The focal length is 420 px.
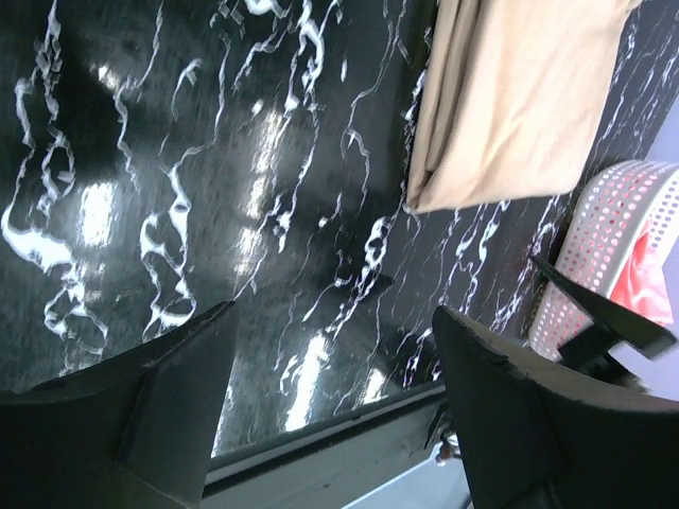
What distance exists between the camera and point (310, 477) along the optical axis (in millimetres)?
418

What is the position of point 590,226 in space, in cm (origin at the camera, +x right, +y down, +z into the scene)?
(32.8, -4.2, 53.9)

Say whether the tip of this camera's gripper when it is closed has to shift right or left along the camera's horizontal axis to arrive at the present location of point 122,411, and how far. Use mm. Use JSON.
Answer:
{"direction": "left", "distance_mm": 36}

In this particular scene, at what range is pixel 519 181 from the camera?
1.154 feet

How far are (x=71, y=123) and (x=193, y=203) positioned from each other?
0.065 metres

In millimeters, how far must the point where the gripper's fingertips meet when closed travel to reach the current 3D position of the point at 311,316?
171

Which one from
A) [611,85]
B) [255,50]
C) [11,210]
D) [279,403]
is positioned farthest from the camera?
[611,85]

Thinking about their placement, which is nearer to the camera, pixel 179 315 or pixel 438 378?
pixel 179 315

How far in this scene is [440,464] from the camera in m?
0.666

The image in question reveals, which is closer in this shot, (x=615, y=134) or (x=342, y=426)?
(x=342, y=426)

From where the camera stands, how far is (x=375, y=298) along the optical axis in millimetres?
359

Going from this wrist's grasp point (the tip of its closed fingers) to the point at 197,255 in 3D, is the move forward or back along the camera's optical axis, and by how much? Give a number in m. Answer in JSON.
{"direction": "forward", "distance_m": 0.085}

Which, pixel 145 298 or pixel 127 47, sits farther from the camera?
pixel 145 298

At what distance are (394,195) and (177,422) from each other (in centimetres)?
25.1

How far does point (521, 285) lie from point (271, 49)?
47.3 centimetres

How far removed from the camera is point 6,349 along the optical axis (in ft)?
0.630

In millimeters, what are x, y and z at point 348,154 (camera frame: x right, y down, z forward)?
(5, -68, 271)

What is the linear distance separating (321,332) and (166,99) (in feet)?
0.680

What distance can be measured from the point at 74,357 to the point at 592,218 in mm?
575

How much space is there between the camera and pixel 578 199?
1.815 ft

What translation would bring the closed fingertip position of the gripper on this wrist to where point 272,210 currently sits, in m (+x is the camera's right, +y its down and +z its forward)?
(-0.040, -0.049, 0.104)

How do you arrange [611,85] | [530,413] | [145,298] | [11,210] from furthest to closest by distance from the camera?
[611,85]
[145,298]
[11,210]
[530,413]

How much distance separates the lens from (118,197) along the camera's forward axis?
0.637 feet

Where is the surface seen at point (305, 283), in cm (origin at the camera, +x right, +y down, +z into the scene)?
(-2.6, 1.8, 29.7)

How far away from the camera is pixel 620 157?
23.13 inches

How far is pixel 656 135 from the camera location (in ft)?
2.119

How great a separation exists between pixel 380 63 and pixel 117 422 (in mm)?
246
